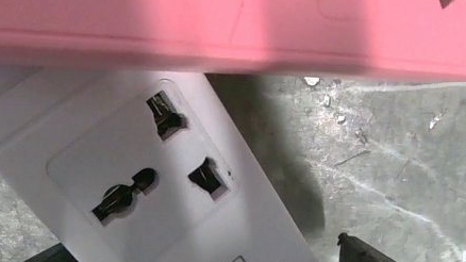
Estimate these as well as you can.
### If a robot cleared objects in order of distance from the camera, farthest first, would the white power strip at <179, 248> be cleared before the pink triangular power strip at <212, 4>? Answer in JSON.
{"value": "yes"}

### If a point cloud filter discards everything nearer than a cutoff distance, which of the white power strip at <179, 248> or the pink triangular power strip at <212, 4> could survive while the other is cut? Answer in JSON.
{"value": "the white power strip"}

